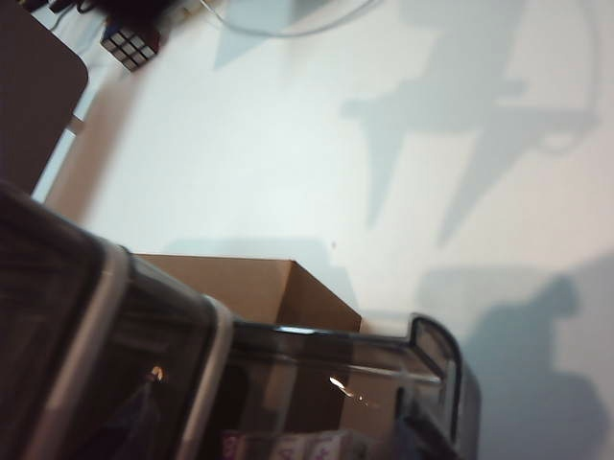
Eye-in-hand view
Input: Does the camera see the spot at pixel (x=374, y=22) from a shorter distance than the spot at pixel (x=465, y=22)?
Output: No
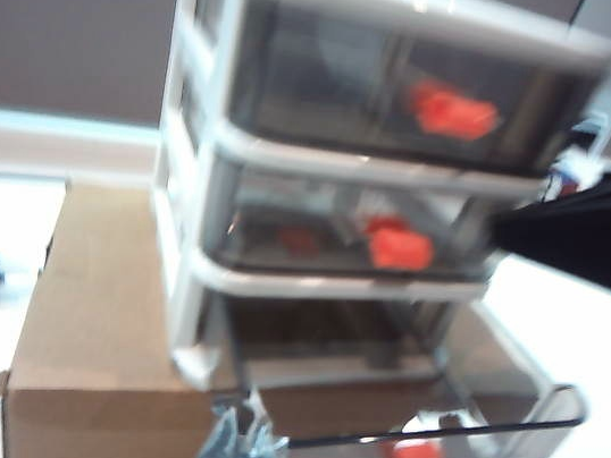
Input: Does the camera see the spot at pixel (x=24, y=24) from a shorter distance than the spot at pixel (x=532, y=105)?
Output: No
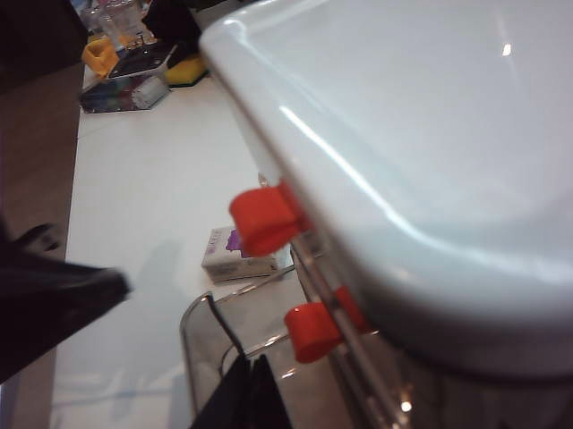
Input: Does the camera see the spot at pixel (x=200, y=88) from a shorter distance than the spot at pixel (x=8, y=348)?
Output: No
